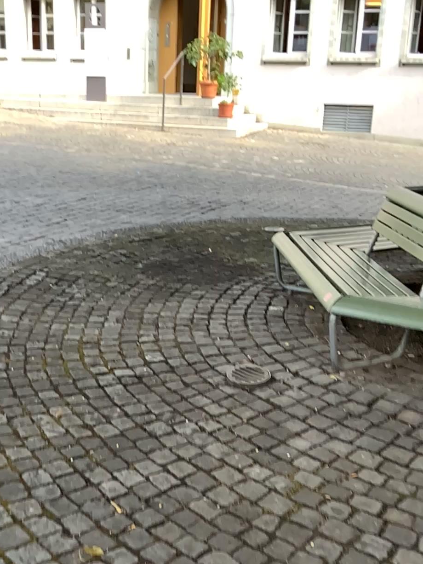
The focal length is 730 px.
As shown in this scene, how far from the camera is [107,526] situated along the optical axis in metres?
2.15

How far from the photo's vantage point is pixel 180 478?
2.47 metres

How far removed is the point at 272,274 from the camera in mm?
5005

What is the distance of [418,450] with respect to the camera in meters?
2.71

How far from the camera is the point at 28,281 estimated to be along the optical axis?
14.9 feet

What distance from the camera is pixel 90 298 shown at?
170 inches

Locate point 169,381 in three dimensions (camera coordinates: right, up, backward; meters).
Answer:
(-0.19, -0.45, -3.25)

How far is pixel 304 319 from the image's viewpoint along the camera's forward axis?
410 centimetres

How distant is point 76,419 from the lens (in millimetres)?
2828

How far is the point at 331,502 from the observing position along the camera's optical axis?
2367mm

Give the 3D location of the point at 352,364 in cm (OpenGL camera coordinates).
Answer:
(67, -39, -349)

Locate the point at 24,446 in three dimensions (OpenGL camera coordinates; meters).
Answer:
(-0.67, -0.59, -2.57)
